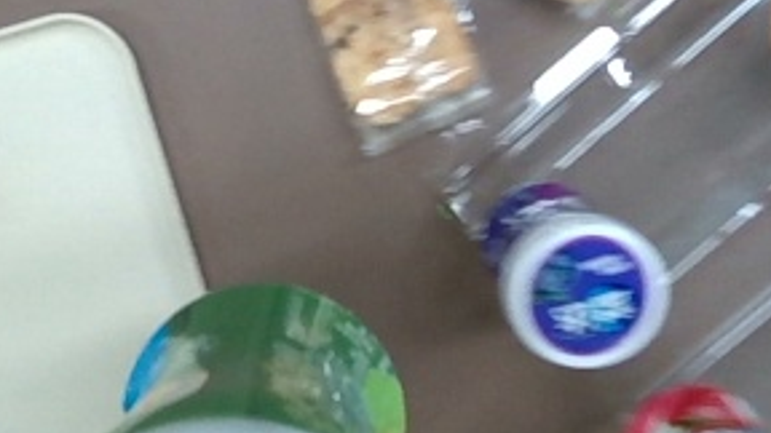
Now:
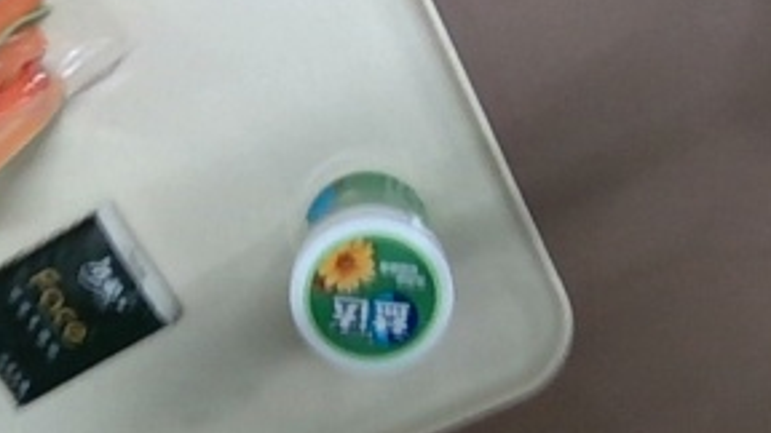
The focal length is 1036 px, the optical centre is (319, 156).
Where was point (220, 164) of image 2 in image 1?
[1, 281]
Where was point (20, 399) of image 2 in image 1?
out of view
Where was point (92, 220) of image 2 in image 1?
out of view
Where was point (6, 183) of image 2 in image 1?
out of view
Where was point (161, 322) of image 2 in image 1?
out of view
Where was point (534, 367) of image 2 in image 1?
out of view
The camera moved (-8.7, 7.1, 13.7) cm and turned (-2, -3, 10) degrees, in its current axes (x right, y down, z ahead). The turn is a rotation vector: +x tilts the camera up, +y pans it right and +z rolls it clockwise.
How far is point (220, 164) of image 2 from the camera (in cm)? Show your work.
Same point in image 1: (1, 281)
Lens distortion: small
Without the rotation = (1, 281) rotated by (2, 3, -10) degrees = (83, 291)
Shift in x = 83 − 220 = -137 px
Pixels from centre = 83 − 319 = -236 px
Depth = (focal length × move right − pixels from centre × move ahead) / shift = (1036 × (-8.7) − (-236) × 13.7) / (-137) = (-9013.2 − (-3233.2)) / (-137) = -5780 / (-137) = 42.2 cm
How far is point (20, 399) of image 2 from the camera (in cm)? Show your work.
Same point in image 1: out of view, so can't triangulate
Estimated depth ≈ 41.6 cm
